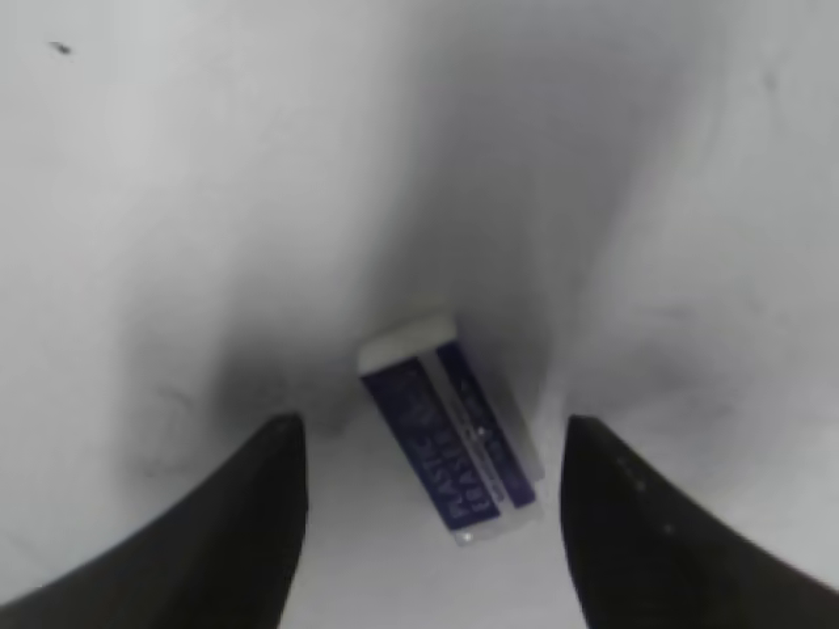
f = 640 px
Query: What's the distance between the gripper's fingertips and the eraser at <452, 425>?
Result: 7 millimeters
